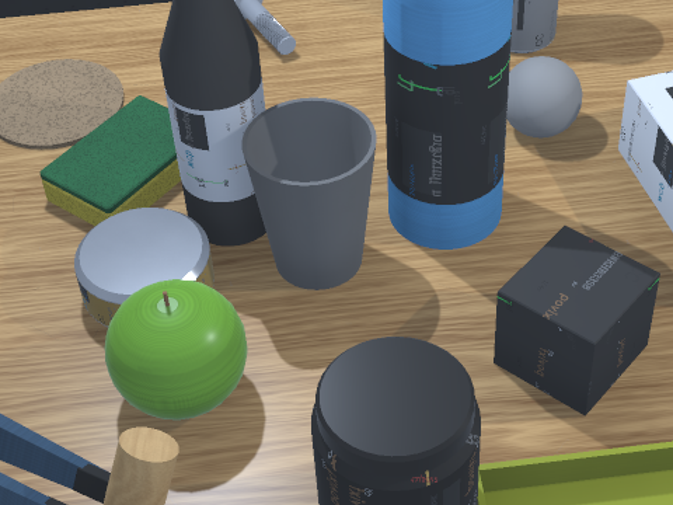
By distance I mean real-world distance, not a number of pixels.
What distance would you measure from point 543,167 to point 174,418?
1.065ft

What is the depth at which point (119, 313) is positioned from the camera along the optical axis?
0.752 m

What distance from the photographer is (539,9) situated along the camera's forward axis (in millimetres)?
979

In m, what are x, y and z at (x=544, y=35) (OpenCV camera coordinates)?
(0.157, -0.164, 1.000)

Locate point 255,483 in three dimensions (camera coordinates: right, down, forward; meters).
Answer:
(-0.045, 0.129, 0.744)

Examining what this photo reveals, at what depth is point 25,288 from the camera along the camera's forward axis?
861 millimetres

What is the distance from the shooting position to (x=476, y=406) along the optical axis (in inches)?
25.72

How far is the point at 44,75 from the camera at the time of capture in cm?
101.4

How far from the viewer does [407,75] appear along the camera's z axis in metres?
0.777

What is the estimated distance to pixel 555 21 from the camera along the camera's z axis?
1005 mm

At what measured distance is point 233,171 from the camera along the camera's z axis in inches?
32.82

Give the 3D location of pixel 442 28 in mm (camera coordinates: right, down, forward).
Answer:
(59, -125, 743)

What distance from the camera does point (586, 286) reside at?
2.460 feet
